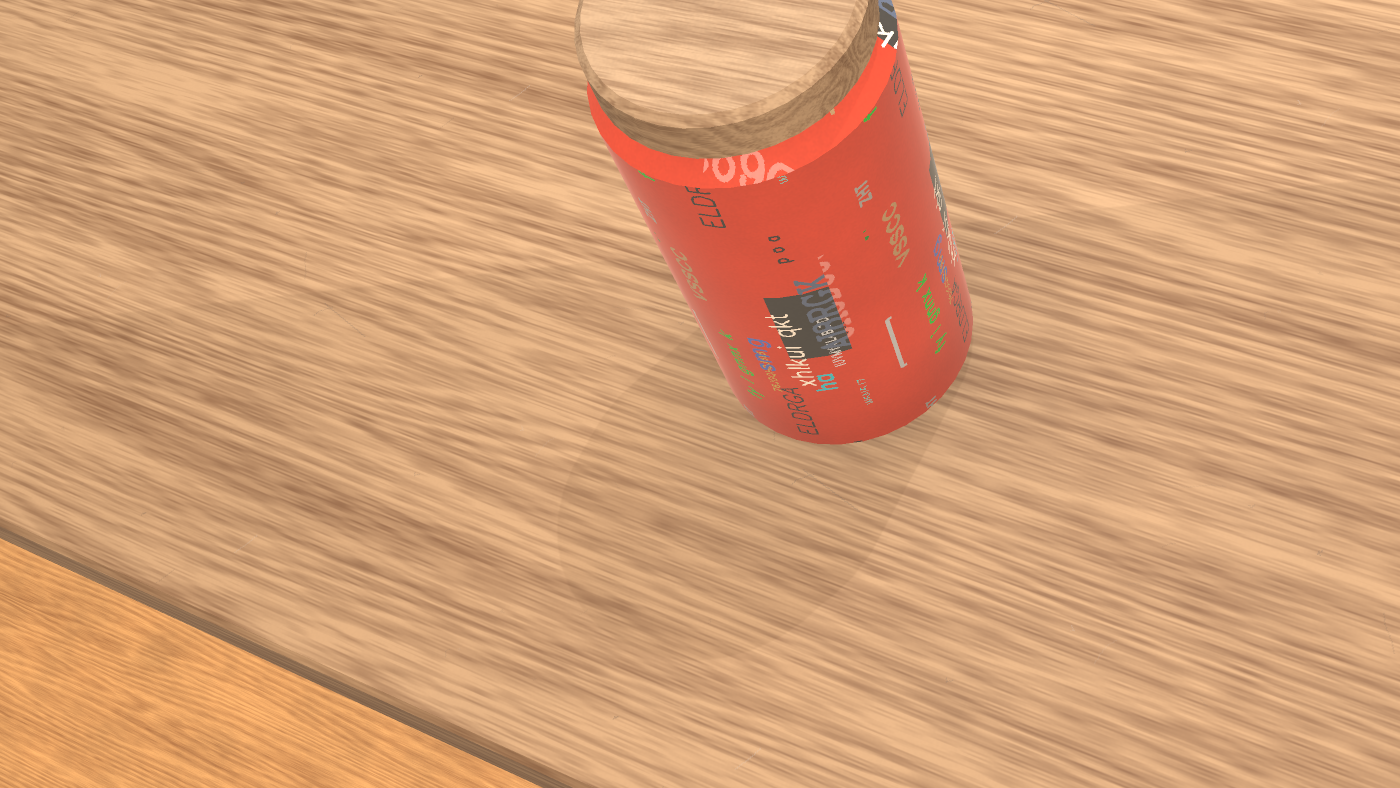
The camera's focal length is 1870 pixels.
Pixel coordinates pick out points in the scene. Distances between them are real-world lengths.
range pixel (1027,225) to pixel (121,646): 1094 mm
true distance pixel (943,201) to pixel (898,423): 65 mm
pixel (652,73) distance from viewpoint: 395 mm
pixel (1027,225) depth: 529 mm
